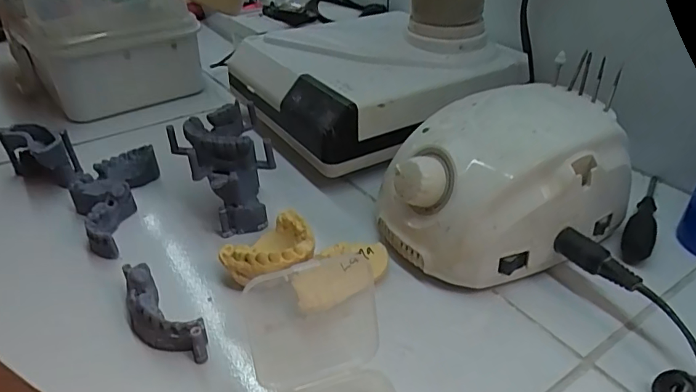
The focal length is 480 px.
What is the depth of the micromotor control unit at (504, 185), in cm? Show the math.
Endpoints: (381, 185), (631, 185)
Real size ≈ 15.4 cm
Size in the image = 631 - 381 = 250 px
Distance = focal length × real size / size in the image = 480 × 15.4 / 250 = 29.6 cm
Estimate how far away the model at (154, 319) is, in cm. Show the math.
Endpoints: (122, 271), (208, 354)
Real size ≈ 6.2 cm
Size in the image = √((208 - 122)² + (354 - 271)²) = 120 px
Distance = focal length × real size / size in the image = 480 × 6.2 / 120 = 24.8 cm
